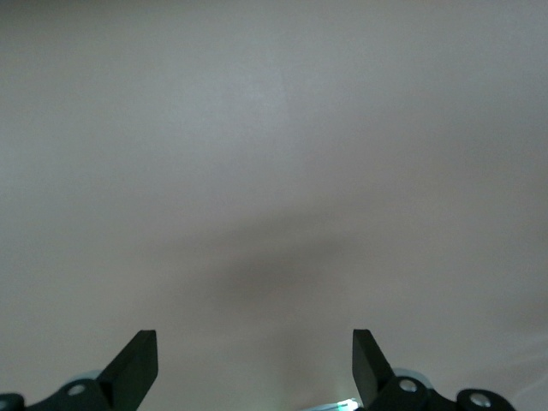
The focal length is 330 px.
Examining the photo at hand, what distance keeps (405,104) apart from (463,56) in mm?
129

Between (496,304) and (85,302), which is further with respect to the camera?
(496,304)

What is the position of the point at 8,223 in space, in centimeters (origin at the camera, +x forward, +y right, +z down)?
(59.7, -48.8, 2.7)

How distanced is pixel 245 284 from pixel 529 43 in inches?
26.55

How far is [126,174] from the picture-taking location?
0.592 metres

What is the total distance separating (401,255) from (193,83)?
0.498 meters

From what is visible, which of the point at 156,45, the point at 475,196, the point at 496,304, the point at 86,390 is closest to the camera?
the point at 86,390

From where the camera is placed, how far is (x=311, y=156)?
0.602 m

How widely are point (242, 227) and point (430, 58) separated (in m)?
0.450

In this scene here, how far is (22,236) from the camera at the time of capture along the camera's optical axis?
603 mm

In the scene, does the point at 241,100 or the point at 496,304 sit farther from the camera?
the point at 496,304

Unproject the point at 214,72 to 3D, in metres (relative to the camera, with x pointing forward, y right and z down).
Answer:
(0.567, -0.107, -0.235)

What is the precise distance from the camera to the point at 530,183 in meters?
0.631

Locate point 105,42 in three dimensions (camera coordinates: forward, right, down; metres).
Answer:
(0.549, -0.285, -0.279)

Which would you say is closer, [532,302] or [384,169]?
[384,169]

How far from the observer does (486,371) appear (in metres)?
0.705

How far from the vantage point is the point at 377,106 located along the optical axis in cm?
59.1

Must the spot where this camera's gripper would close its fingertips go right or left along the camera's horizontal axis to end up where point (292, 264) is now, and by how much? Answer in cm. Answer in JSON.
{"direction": "right", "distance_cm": 4.0}

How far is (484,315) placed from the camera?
2.227 feet

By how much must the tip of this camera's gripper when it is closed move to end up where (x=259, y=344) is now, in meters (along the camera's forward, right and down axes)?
(0.502, -0.025, 0.211)

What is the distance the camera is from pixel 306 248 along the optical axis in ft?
2.080

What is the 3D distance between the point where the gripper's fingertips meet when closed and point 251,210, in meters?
0.456

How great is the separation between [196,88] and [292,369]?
57.5 cm

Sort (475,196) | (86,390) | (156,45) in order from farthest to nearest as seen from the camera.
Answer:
(475,196) > (156,45) > (86,390)

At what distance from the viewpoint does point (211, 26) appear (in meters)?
0.553

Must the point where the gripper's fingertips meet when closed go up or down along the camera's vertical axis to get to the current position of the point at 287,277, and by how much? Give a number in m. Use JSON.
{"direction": "down", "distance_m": 0.070}

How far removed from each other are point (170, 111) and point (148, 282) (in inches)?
12.58
